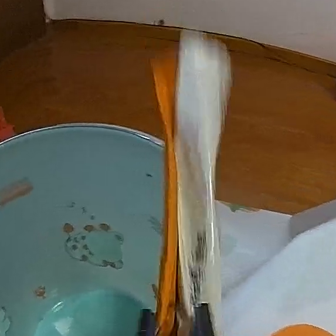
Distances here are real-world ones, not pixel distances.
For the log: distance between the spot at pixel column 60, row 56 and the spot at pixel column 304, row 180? 1.41 m
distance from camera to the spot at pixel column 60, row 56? 1.85 m
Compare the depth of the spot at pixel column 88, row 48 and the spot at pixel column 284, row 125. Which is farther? The spot at pixel column 88, row 48
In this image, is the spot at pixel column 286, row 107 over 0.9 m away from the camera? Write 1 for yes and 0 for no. 1
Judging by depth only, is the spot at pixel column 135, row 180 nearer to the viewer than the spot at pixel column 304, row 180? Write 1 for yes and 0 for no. 1
